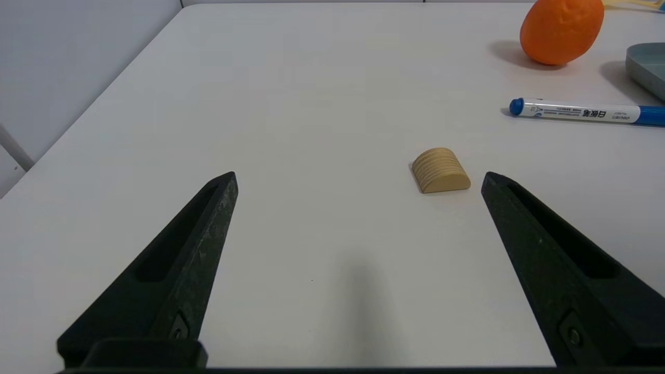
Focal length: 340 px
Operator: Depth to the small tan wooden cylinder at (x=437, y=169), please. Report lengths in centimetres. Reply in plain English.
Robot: In this image, the depth of the small tan wooden cylinder at (x=437, y=169) is roughly 23.8 centimeters.
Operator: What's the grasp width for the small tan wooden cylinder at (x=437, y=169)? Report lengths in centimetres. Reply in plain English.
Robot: The estimated width of the small tan wooden cylinder at (x=437, y=169) is 3.4 centimeters.
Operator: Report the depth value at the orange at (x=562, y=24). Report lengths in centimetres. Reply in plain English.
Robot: The range from the camera to the orange at (x=562, y=24) is 34.0 centimeters.
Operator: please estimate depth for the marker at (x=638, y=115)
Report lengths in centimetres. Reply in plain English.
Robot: The marker at (x=638, y=115) lies at roughly 29.4 centimeters from the camera.
